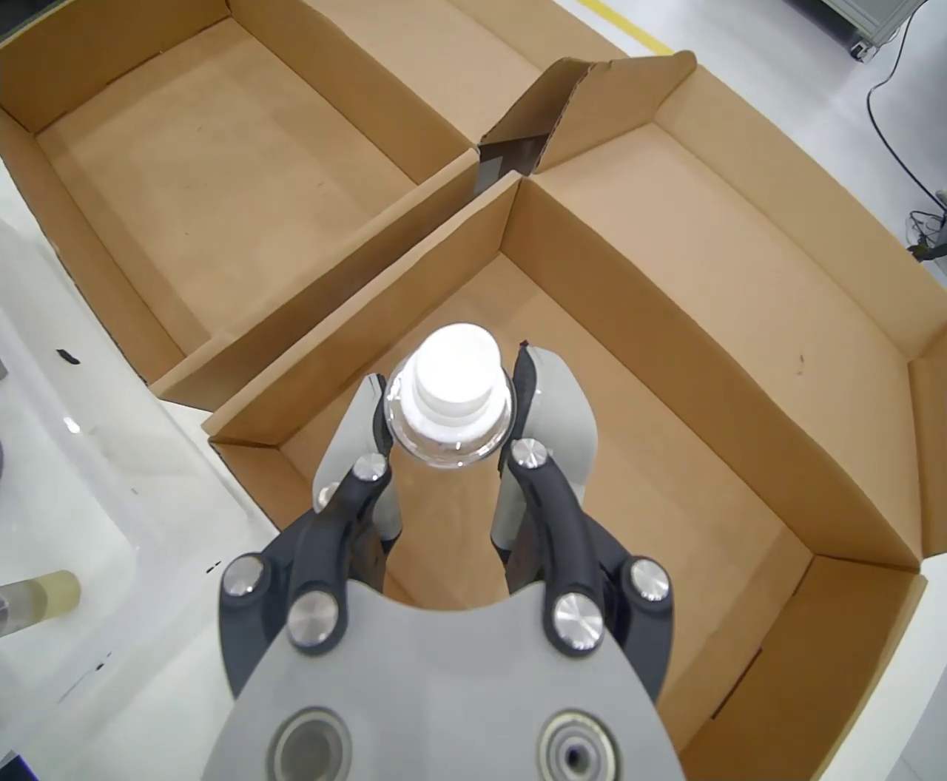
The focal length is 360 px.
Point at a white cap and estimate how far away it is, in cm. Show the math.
Pixel: (452, 381)
Opposite edges: (454, 324), (454, 443)
Size in pixels = 443 − 324 = 119 px
True size ≈ 3.2 cm
Distance from the camera = focal length × true size / size in pixels = 360 × 3.2 / 119 = 9.7 cm
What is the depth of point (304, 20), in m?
0.231
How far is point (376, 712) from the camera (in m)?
0.047
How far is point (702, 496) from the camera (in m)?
0.226
